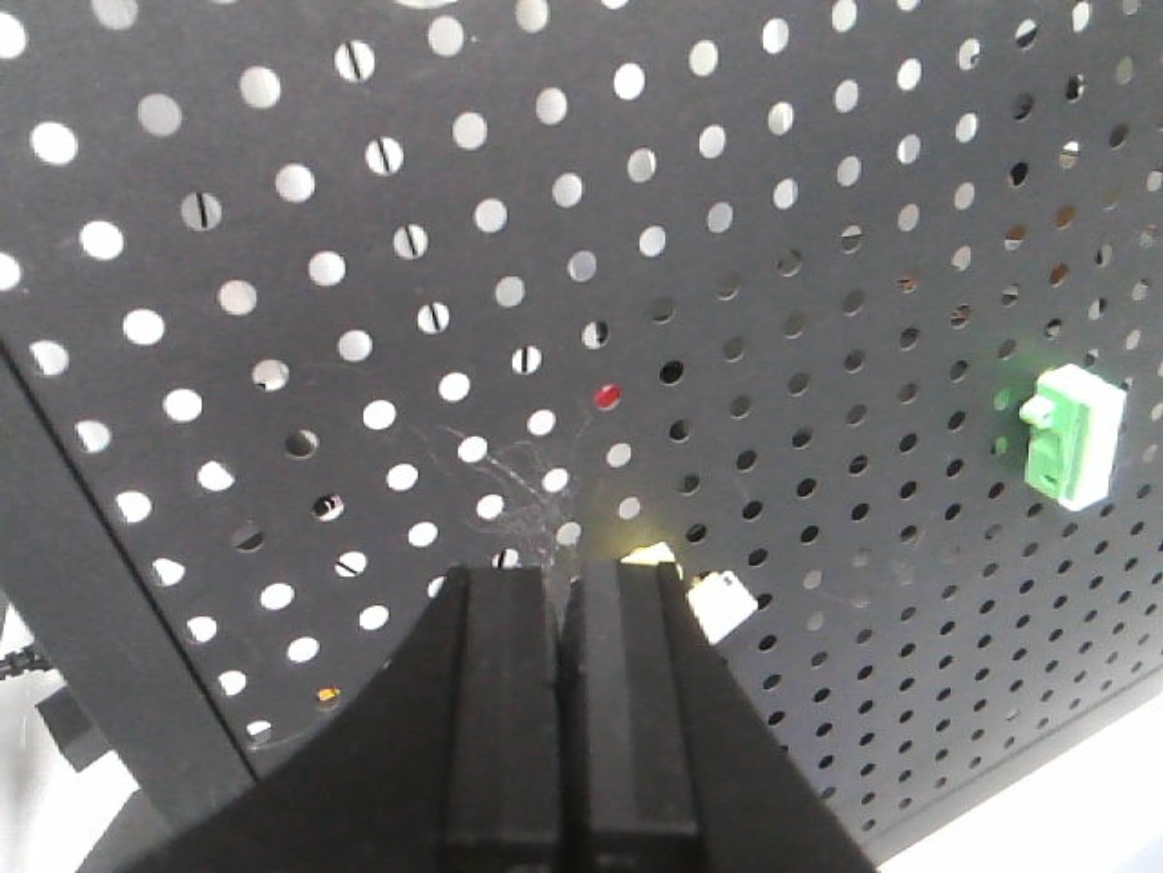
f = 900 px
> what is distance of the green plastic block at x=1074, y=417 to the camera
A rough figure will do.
24 cm
